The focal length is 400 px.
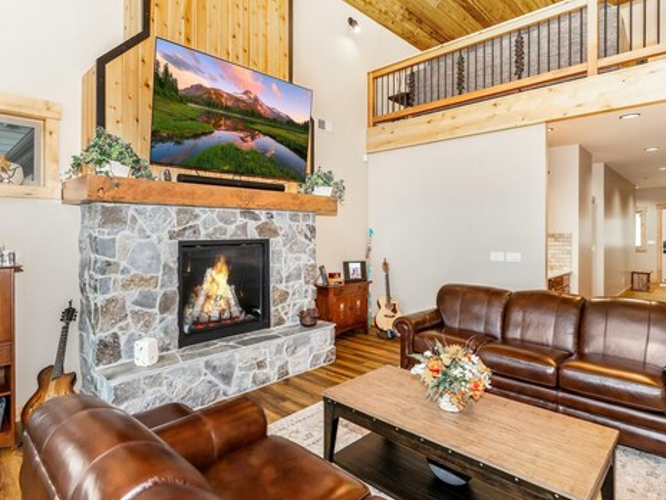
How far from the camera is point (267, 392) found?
359cm

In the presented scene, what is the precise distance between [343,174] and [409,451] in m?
4.23

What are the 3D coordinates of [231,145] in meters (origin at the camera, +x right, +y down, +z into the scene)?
(-0.97, -0.98, 3.79)

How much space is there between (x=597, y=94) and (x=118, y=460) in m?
5.19

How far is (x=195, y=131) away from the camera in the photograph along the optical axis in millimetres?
3491

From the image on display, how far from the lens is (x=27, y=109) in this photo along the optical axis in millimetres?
2937

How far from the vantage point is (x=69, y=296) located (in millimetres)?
3169

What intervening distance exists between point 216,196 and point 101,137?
1.00 meters

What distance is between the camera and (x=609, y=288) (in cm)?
887

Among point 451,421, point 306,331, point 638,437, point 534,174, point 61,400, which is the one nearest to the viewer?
point 61,400

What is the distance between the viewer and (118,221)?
120 inches

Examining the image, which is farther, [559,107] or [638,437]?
[559,107]

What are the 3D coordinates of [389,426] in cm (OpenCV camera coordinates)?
(29, 93, 211)

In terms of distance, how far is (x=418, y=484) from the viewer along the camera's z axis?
215cm

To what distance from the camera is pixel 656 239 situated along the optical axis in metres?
12.5

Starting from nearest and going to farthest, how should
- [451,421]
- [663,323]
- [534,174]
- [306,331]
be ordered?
[451,421] → [663,323] → [306,331] → [534,174]

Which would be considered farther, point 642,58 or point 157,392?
point 642,58

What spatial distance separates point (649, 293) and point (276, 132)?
1116cm

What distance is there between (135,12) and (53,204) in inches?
71.5

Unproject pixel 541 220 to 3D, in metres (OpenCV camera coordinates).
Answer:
(2.37, -0.32, 4.92)

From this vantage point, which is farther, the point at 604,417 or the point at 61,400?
the point at 604,417

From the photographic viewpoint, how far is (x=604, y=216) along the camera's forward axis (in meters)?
8.39

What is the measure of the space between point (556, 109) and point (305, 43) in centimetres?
309
